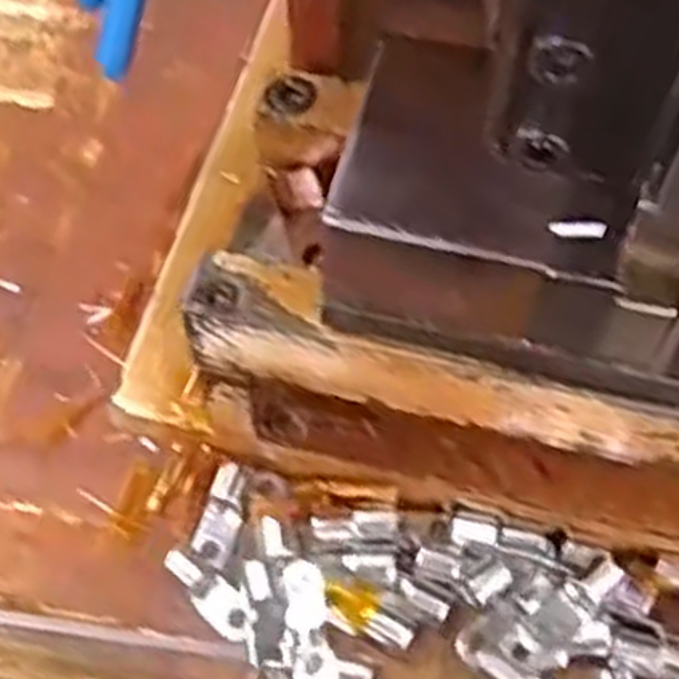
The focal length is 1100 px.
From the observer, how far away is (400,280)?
0.827ft

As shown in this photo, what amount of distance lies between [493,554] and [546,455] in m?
0.035

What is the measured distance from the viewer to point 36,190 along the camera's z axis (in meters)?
0.402

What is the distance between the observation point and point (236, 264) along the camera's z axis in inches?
11.12

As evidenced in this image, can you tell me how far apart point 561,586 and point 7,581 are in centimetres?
16.2

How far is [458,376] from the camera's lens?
0.885 ft

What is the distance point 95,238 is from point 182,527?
11.6 centimetres

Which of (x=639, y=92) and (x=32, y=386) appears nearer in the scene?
(x=639, y=92)

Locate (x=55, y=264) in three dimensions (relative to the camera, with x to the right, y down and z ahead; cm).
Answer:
(-9.9, -2.6, 38.3)

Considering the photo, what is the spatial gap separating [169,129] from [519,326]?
0.201m

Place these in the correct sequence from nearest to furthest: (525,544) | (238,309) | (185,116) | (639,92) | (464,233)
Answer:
(639,92)
(464,233)
(238,309)
(525,544)
(185,116)

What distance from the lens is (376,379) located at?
0.913 feet

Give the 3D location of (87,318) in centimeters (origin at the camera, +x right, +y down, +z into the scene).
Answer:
(-8.5, -0.7, 37.0)

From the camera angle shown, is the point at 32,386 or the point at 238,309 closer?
the point at 238,309

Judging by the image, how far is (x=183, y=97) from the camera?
41.5 centimetres

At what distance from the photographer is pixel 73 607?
322 mm

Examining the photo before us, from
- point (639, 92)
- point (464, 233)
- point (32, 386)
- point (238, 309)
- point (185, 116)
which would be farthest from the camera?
point (185, 116)

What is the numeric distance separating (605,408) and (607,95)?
10.7 centimetres

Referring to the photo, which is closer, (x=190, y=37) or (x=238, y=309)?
(x=238, y=309)

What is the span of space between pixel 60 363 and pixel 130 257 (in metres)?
0.046

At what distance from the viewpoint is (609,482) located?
330 mm

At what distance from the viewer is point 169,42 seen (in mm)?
429

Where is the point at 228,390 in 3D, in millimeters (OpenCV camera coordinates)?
(-31, 14, 309)
